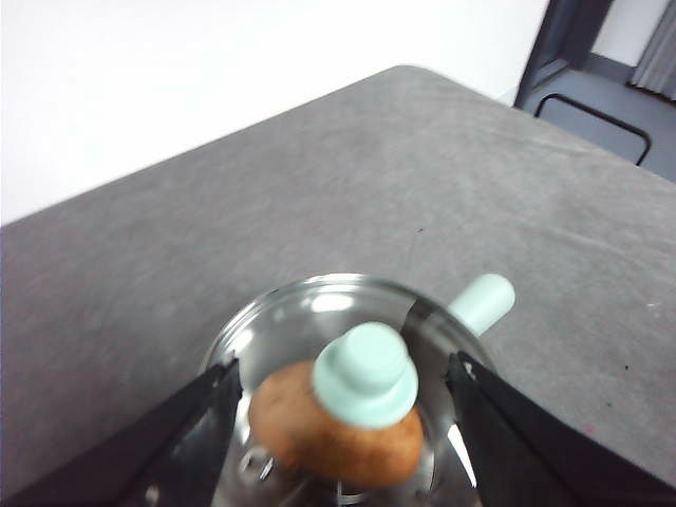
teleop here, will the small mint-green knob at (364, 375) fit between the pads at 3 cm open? No
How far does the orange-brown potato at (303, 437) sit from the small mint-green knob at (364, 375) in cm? Approx. 5.7 cm
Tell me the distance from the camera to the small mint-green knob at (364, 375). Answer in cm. Approx. 20.5 cm
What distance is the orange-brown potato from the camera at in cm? Approx. 23.7 cm
